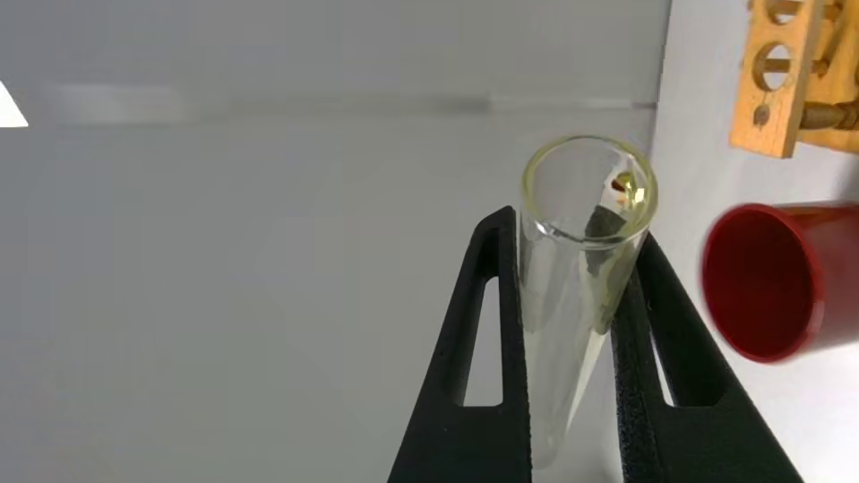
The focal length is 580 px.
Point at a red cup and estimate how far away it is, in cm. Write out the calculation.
Location: (815, 269)
Endpoints: (816, 204), (816, 348)
Apparent size = 348 - 204 = 144 px
Physical size ≈ 7.0 cm
Distance from the camera = focal length · physical size / apparent size = 580 · 7.0 / 144 = 28.2 cm
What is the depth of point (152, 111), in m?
0.351
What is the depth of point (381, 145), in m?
0.413
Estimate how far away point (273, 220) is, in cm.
40.3
